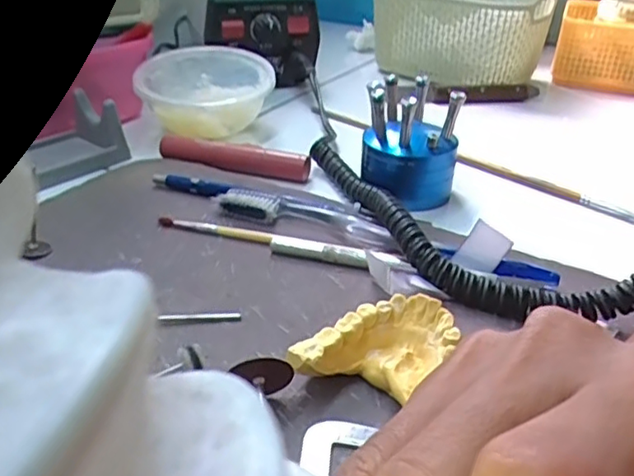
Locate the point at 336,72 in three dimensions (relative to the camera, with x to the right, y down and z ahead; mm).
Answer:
(24, -205, 762)

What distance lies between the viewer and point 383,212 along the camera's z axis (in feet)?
1.086

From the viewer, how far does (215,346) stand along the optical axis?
261 millimetres

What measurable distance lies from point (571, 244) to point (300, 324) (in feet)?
1.726

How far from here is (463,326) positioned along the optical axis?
291 mm

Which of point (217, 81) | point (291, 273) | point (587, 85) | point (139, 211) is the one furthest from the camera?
point (587, 85)

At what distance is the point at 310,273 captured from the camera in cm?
30.8

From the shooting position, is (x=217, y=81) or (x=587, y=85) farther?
(x=587, y=85)

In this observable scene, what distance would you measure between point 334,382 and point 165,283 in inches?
4.19

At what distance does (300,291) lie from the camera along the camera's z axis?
29.5 cm

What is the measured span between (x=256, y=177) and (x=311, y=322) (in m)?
0.153

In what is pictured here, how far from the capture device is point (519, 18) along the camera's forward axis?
0.529 meters

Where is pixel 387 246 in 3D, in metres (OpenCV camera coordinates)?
(0.037, 0.005, 0.328)

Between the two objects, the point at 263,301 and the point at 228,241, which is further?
the point at 228,241

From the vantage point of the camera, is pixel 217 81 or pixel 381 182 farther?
pixel 217 81

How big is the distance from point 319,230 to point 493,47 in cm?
29.9

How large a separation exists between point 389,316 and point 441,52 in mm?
401

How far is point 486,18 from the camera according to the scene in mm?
535

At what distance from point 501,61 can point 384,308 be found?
384 mm

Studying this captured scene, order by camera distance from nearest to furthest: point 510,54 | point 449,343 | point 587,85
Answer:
point 449,343
point 510,54
point 587,85

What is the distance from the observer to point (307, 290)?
0.970ft

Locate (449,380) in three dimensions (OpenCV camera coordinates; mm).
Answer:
(29, 31, 134)

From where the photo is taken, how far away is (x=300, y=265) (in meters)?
0.315
